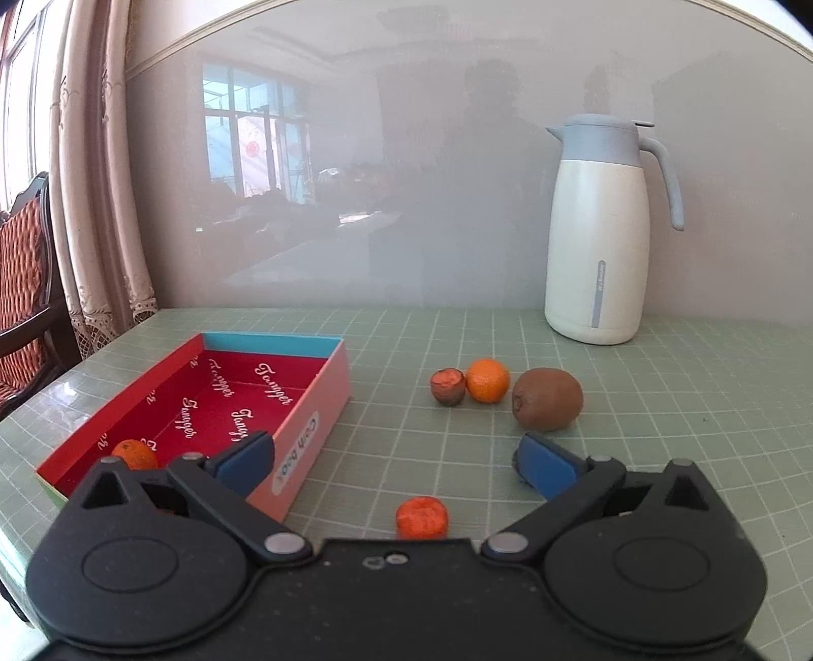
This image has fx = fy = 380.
Suppose the picture is rotated 270 degrees clockwise. Is the white thermos jug then in the bottom or top half?
top
To slide the red box located at 244,401 to the horizontal centre of the photo, which way should it move, right or left?
right
If a laser dot intended for the small orange fruit located at 421,517 fell on the brown kiwi, would the dot be off to the left or right of where it should be?
right
Answer false or true: the small cut fruit located at 447,387 is to the right of the white thermos jug.
false
With a dark bar growing down from the image's top, would the small orange fruit located at 421,517 stay uncovered longer than the brown kiwi?
yes
Which way, left or right, should the view swing so the shot moves off the small orange fruit located at 421,517 and onto the brown kiwi?
right
